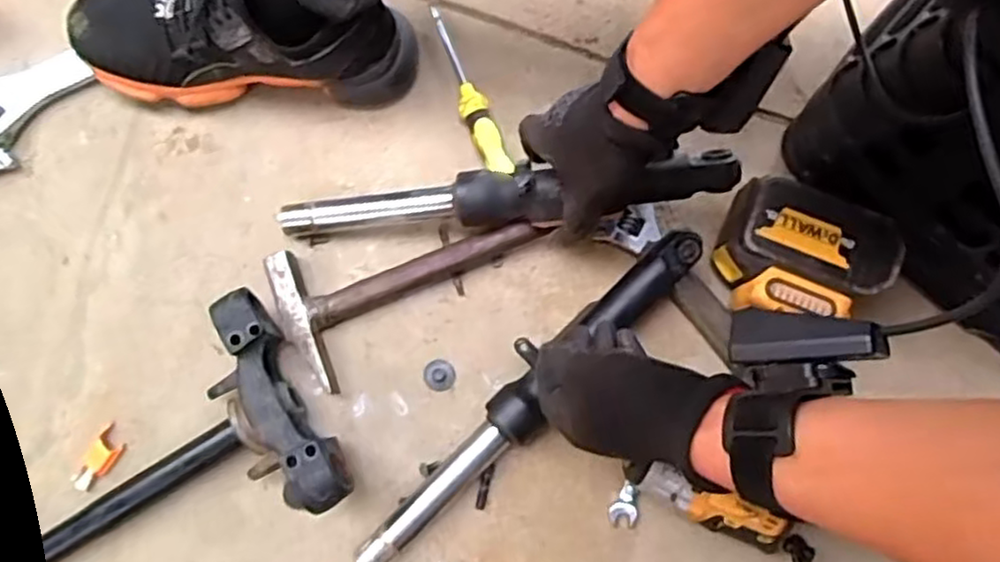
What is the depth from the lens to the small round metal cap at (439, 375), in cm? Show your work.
Edge pixels: (439, 359), (439, 391)
Physical size parallel to the image plane ≈ 2.7 cm
Size in pixels = 391 - 359 = 32 px
Focal length ≈ 700 px
Depth = focal length * physical size / size in pixels = 700 * 2.7 / 32 = 59.1 cm
